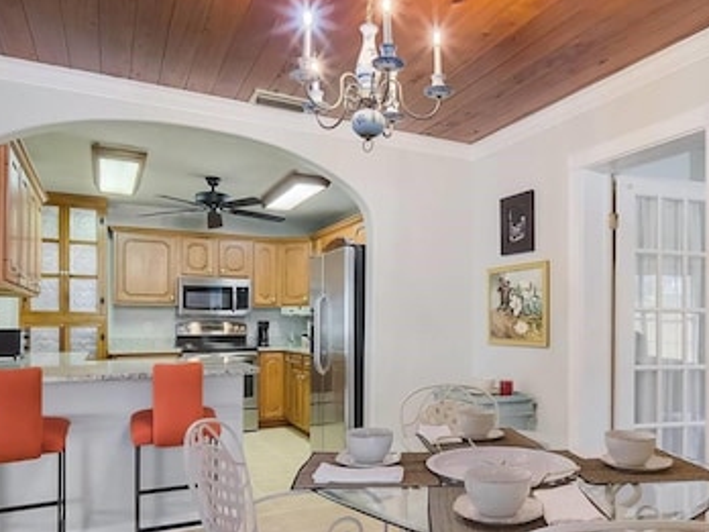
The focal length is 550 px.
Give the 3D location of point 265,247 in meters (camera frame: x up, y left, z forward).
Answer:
(0.19, 1.03, 7.04)

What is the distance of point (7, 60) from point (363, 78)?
215cm

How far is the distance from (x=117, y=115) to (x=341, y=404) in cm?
257

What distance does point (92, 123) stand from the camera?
3.29 metres

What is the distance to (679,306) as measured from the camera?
3.02 m

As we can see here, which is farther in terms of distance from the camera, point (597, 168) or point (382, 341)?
point (382, 341)

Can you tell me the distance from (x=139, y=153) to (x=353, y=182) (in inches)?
74.0

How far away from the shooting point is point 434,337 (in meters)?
3.86

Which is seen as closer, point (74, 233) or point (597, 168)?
point (597, 168)

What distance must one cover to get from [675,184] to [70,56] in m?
3.31

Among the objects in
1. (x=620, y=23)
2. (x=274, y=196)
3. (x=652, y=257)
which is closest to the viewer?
(x=620, y=23)

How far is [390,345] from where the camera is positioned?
3.74 m

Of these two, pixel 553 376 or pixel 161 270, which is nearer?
pixel 553 376

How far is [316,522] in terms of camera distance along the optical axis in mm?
3247

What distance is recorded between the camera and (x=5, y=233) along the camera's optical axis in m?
3.54

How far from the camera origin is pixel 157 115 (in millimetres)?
3354

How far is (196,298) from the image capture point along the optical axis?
6556mm

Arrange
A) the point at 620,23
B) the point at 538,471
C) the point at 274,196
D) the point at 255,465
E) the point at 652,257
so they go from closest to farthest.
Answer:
the point at 538,471 < the point at 620,23 < the point at 652,257 < the point at 255,465 < the point at 274,196

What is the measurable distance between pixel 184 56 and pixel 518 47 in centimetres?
161

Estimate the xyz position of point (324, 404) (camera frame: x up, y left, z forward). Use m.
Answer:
(-1.25, 0.24, 4.87)

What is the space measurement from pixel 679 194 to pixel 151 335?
5.78 m

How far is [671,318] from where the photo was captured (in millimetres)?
3003

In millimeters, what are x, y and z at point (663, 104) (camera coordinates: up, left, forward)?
(786, -1525, 2600)
